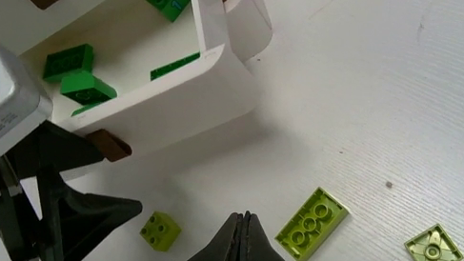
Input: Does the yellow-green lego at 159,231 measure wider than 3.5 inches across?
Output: no
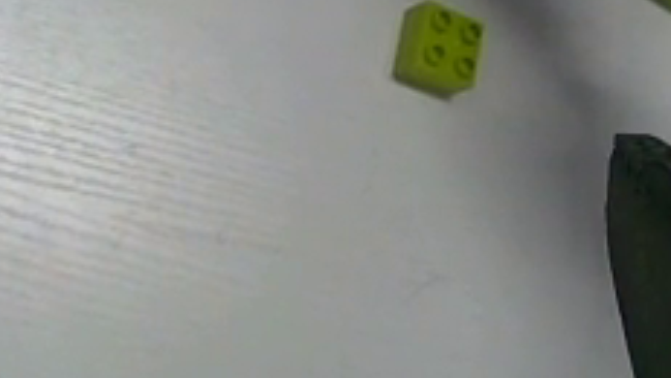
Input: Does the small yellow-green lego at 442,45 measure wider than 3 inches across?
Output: no
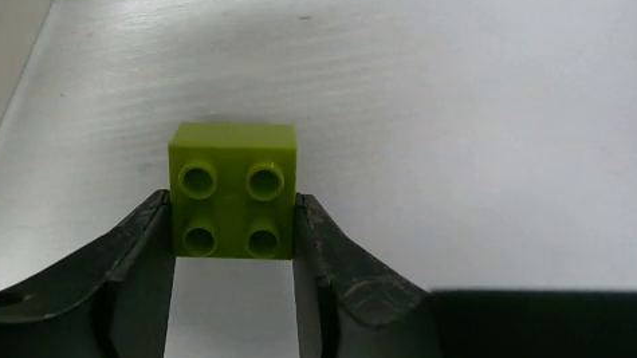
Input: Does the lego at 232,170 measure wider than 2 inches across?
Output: no
